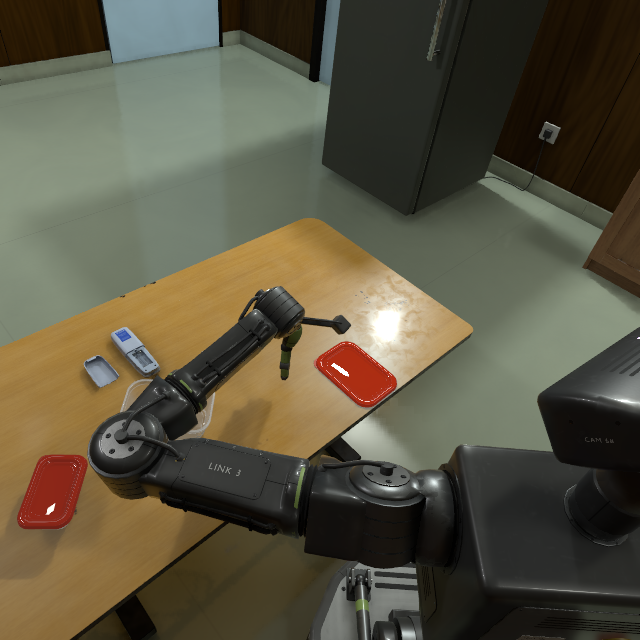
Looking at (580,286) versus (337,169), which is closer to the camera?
(580,286)

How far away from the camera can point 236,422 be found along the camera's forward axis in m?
1.02

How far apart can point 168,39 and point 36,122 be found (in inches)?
50.55

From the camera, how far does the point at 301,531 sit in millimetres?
592

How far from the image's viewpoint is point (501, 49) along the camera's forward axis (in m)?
2.14

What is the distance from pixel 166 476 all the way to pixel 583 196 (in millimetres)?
2615

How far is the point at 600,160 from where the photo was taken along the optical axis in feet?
8.08

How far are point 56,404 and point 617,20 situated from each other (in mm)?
2553

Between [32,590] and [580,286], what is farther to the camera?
[580,286]

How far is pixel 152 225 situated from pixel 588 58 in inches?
81.58

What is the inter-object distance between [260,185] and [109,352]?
162.4 centimetres

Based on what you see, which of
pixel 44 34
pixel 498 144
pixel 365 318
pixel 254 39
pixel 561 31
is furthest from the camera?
pixel 254 39

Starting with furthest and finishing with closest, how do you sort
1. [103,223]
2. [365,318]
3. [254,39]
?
1. [254,39]
2. [103,223]
3. [365,318]

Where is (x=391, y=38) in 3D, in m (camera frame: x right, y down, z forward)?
(0.284, -1.119, 2.054)

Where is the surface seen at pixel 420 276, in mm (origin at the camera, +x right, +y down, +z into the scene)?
(422, -183, 2169)

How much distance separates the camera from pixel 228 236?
2226 mm

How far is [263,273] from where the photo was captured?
52.93 inches

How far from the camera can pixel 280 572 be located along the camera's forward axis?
1.28 meters

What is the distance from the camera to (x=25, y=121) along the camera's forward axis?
9.045 feet

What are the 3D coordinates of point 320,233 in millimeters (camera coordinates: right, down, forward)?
(1, -251, 1497)

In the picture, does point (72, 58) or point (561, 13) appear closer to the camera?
point (561, 13)

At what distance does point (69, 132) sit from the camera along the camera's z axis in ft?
8.93

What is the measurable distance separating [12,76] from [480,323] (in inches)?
118.86
